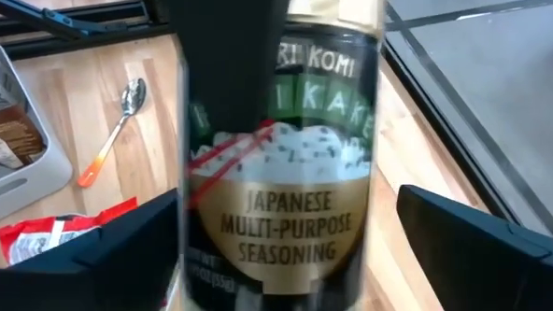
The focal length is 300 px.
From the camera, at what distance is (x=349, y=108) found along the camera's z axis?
0.071m

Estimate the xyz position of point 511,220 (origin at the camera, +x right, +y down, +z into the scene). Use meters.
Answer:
(0.344, 0.096, 0.449)

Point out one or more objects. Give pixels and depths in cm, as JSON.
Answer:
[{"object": "seasoning jar", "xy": [292, 172], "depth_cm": 6.8}]

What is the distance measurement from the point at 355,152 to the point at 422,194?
0.146 ft

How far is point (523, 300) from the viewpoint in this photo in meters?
0.067

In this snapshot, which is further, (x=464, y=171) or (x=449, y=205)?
(x=464, y=171)

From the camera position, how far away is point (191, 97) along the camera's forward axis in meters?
0.069

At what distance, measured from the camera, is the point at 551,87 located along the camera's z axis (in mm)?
1929

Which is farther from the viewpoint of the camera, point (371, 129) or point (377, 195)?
point (377, 195)

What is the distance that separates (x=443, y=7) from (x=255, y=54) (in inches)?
102.39

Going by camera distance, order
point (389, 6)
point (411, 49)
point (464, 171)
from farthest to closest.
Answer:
point (389, 6) > point (411, 49) > point (464, 171)

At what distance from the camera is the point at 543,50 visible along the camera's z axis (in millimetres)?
2082

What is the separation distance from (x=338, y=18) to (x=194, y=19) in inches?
1.20

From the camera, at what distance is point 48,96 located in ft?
1.415

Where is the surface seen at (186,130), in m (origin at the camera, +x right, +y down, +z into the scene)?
(-0.022, -0.006, 0.073)

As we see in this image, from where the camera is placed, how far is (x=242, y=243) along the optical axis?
0.071 m

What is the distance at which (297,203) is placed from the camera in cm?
6.9

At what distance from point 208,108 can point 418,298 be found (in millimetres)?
429
